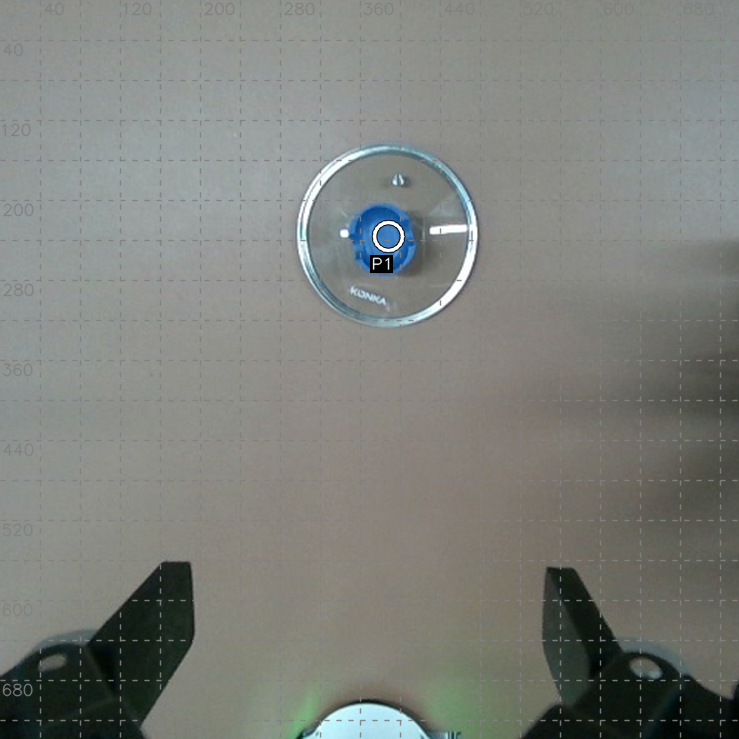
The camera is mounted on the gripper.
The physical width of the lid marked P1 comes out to 173 millimeters.
